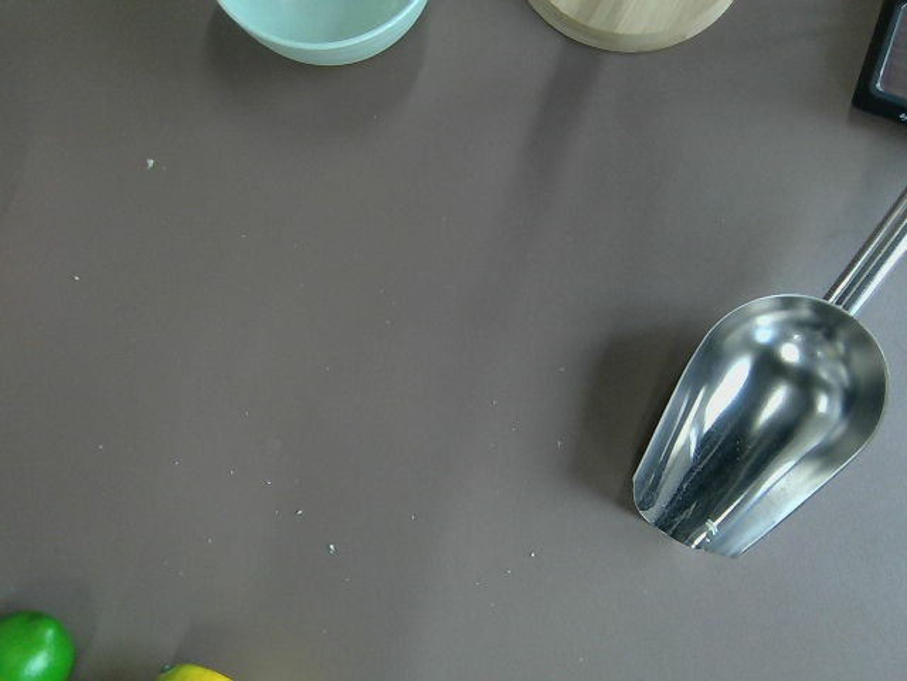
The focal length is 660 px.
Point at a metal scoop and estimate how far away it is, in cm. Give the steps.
Position in the image: (775, 403)
Opposite edges: (737, 310), (857, 451)
Size in pixels = √((857 - 737)² + (451 - 310)²) = 185 px
Physical size ≈ 9.5 cm
Distance = focal length · physical size / size in pixels = 660 · 9.5 / 185 = 33.9 cm
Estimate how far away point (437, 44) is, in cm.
40.6
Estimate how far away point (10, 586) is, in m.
0.372
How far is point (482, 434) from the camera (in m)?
0.377
